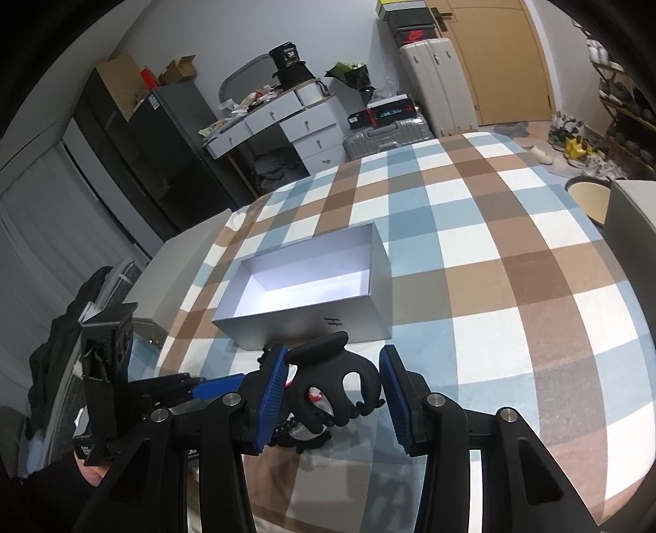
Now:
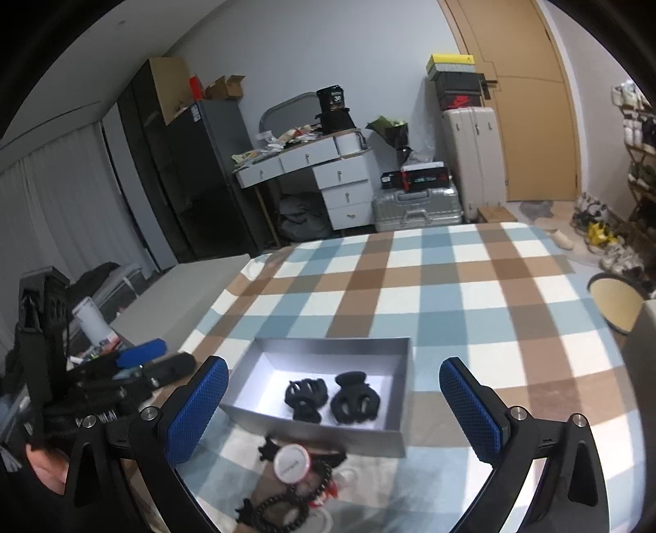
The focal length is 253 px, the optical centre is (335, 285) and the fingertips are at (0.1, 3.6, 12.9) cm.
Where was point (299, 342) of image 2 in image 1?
[279, 253]
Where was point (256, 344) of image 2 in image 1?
[243, 266]
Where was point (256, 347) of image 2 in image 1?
[244, 269]
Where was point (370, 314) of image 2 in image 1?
[345, 225]
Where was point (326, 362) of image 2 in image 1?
[307, 267]
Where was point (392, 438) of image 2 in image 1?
[368, 308]
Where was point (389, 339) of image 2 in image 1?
[355, 228]
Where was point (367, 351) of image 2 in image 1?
[340, 247]
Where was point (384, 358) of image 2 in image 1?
[356, 249]
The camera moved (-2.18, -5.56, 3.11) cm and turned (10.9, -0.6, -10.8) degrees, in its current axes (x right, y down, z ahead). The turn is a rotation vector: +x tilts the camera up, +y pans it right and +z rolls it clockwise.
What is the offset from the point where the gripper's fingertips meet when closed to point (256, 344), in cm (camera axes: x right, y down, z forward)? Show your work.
In image 1: (243, 266)
Lens distortion: too large to triangulate
Estimated depth ≈ 28.9 cm
Right of the camera ≈ -9.5 cm
Down from the camera ≈ 7.1 cm
From the fingertips = (right, down, depth) - fingertips = (-9.5, 7.1, 28.9) - (0.1, 3.6, 12.9) = (-9.6, 3.5, 16.0) cm
If I closed now, would that point be between the fingertips? no
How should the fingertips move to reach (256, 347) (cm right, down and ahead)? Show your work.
In image 1: (244, 269)
Lens distortion: too large to triangulate
Estimated depth ≈ 28.8 cm
Right of the camera ≈ -9.5 cm
Down from the camera ≈ 7.4 cm
From the fingertips = (right, down, depth) - fingertips = (-9.5, 7.4, 28.8) - (0.1, 3.6, 12.9) = (-9.6, 3.8, 15.9) cm
If I closed now, would that point be between the fingertips? no
